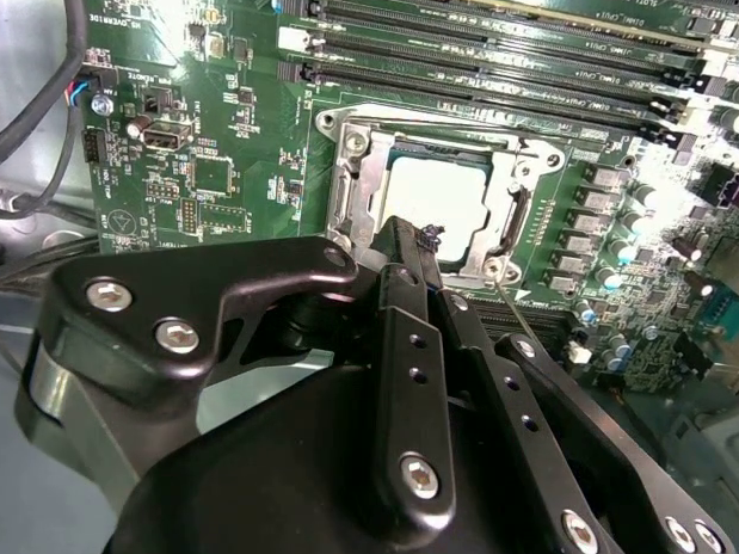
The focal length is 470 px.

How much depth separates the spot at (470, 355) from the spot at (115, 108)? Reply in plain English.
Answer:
8.3 cm.
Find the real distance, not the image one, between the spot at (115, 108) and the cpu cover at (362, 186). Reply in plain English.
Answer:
Close to 10.2 cm.
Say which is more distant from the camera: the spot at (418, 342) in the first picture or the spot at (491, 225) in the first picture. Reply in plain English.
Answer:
I'd go with the spot at (491, 225) in the first picture.
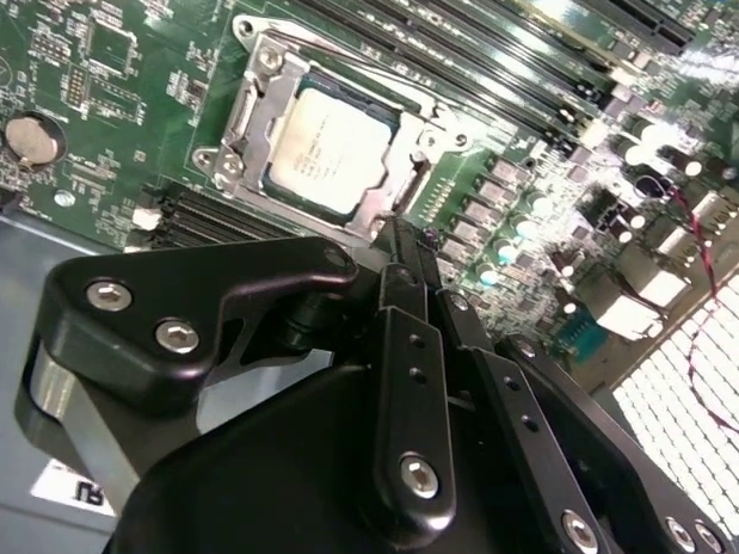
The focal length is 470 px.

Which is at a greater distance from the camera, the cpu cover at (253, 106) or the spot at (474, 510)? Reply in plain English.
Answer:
The cpu cover at (253, 106) sits farther back.
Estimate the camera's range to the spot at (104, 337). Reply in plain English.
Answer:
I'd estimate 6.5 cm.
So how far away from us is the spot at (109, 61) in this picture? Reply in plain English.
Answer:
18.2 cm from the camera.
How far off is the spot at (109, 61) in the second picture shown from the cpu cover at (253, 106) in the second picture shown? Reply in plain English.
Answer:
Approximately 5.9 cm.
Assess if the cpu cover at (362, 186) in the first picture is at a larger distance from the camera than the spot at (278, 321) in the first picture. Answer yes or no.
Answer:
yes
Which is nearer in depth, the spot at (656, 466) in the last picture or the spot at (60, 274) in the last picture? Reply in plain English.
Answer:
Closer: the spot at (60, 274) in the last picture
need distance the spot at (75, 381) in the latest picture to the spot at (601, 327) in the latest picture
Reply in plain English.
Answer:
About 22.9 cm.
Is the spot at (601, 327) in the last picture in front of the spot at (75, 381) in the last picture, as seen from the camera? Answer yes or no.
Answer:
no
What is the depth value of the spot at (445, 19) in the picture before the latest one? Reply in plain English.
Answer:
About 16.6 cm from the camera.
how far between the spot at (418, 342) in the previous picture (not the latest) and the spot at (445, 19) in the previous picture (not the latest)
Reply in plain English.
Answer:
12.8 cm
